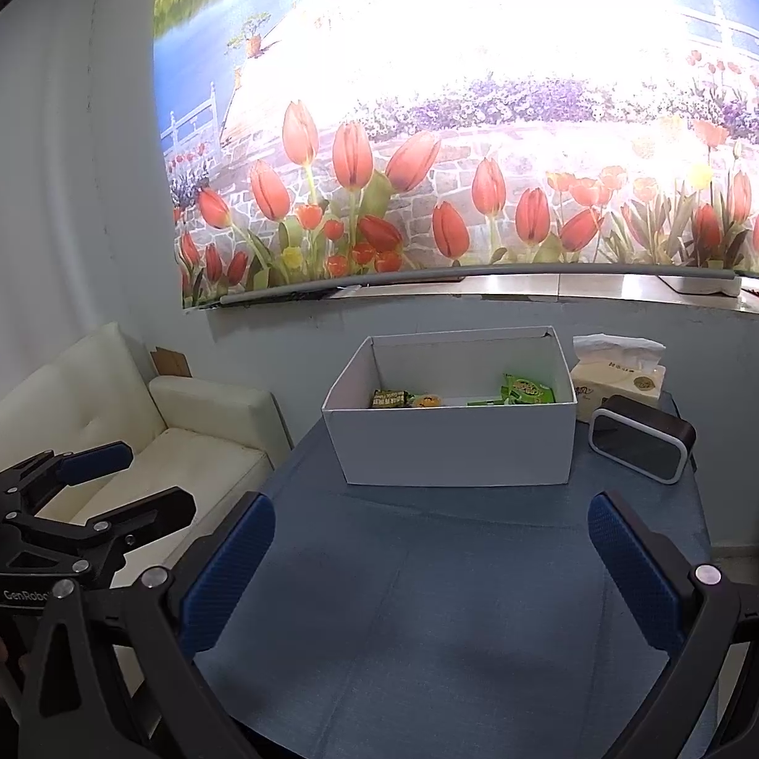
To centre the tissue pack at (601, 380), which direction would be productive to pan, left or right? Right.
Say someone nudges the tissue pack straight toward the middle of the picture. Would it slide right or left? Left.
